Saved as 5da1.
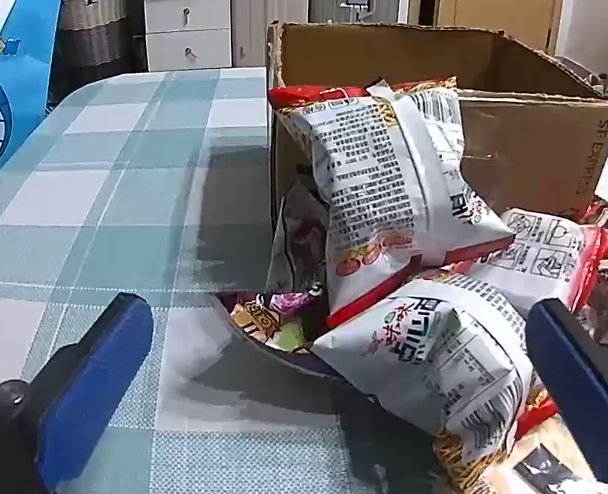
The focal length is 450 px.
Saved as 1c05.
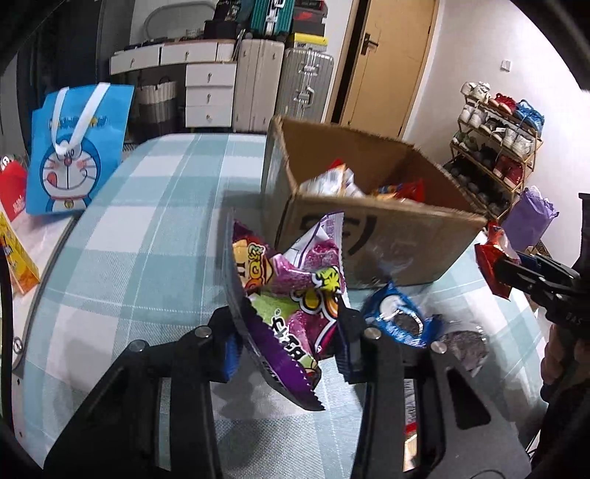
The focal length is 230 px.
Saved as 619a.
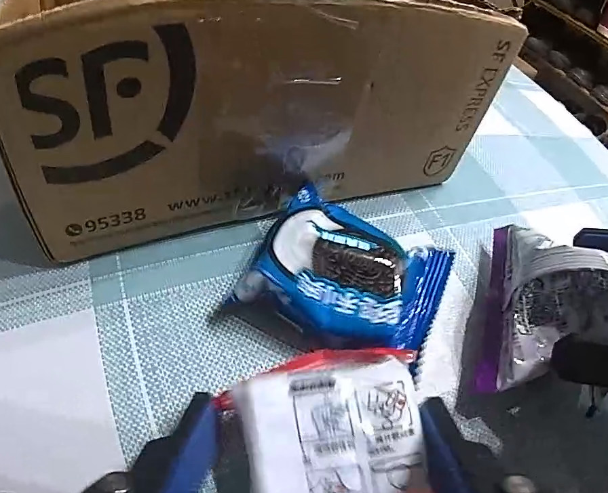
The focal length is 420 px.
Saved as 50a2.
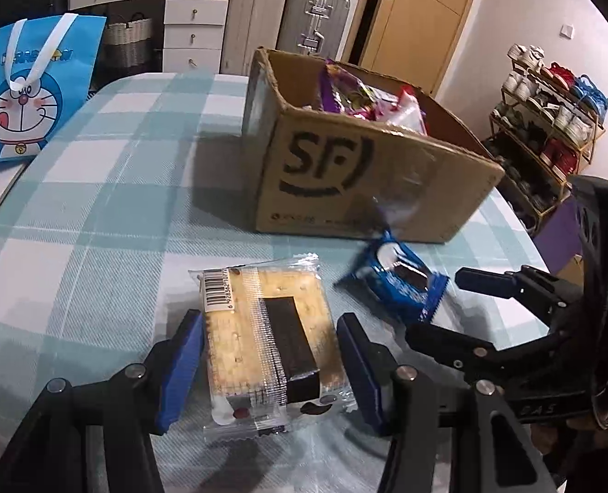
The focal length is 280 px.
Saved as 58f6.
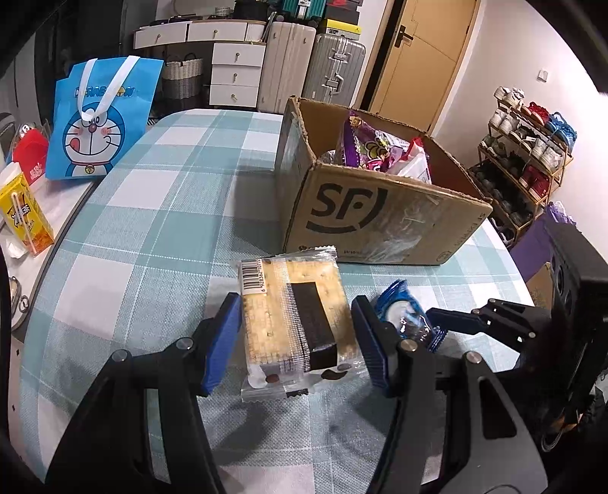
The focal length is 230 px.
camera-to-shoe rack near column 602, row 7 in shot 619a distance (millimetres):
1025
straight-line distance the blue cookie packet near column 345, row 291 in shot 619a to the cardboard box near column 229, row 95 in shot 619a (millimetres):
74
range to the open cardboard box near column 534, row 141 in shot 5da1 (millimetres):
215
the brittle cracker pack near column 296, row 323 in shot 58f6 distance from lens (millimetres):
110
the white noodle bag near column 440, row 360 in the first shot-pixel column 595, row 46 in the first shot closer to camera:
white noodle bag near column 440, row 360 in the first shot
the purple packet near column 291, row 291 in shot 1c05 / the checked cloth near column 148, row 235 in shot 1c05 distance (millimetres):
196
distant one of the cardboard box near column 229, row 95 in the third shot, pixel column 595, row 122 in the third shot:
pixel column 595, row 122 in the third shot
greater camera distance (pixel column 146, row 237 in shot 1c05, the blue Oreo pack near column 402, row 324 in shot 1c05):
pixel column 146, row 237 in shot 1c05
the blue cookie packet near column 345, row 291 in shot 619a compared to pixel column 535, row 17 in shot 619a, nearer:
blue cookie packet near column 345, row 291 in shot 619a
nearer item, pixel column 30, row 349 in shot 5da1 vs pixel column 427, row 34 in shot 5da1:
pixel column 30, row 349 in shot 5da1
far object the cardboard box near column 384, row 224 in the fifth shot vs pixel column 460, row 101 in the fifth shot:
pixel column 460, row 101 in the fifth shot
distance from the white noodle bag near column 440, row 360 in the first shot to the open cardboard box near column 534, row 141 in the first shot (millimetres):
145
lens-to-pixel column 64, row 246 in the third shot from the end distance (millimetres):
143
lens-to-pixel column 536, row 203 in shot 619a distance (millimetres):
234
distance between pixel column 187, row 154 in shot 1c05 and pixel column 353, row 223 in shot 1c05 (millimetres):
337
